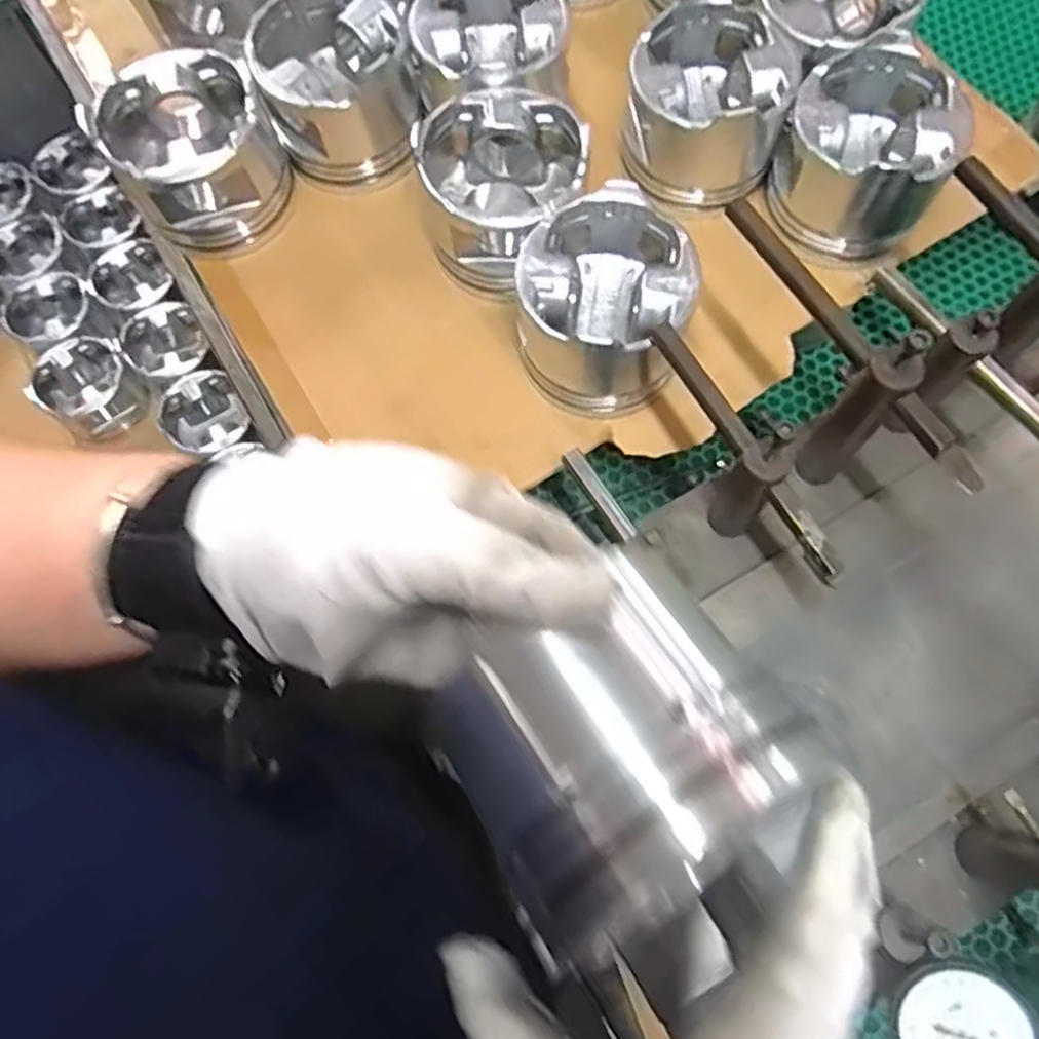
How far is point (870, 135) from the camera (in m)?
0.428
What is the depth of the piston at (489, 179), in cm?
46.3
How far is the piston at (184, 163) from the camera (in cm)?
47.9
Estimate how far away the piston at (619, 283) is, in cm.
43.8
